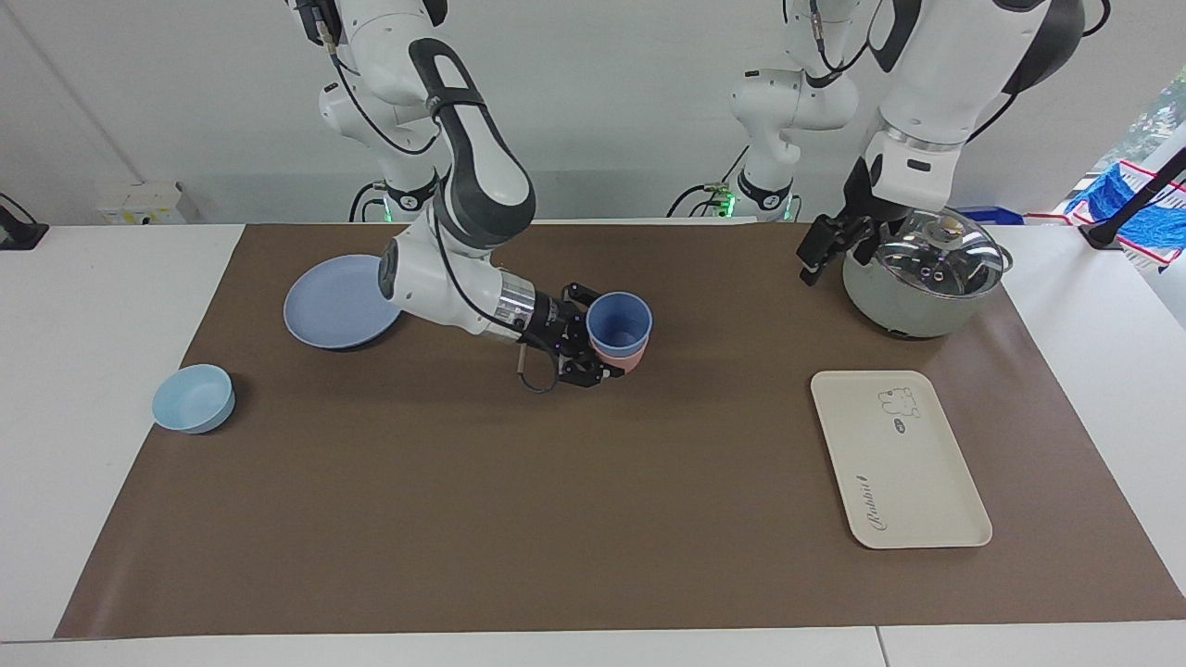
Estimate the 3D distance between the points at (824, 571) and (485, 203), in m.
0.704
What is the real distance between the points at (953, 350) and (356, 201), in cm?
137.8
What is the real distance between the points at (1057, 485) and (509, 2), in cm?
155.9
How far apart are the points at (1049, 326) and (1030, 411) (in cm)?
22.8
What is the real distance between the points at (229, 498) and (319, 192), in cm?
132.1
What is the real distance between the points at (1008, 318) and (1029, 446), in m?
0.282
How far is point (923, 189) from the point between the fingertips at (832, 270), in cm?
20.6
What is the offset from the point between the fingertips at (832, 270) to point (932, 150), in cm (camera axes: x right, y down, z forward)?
1.5, -9.2, -18.7
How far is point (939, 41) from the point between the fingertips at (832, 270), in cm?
29.3
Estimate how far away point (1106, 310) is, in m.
1.145
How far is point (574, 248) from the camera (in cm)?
120.5
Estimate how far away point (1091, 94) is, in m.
1.746
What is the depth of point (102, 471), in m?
0.898
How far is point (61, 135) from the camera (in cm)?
169.1
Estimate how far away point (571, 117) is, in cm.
173.9
